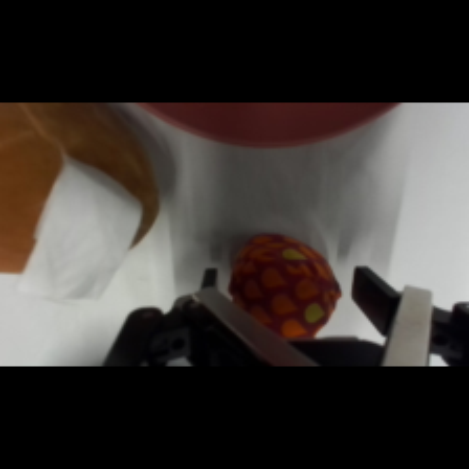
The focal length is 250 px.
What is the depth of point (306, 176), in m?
0.15
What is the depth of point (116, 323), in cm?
17.9
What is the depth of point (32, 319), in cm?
17.5
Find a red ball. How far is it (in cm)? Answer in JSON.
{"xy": [285, 285], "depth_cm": 12.0}
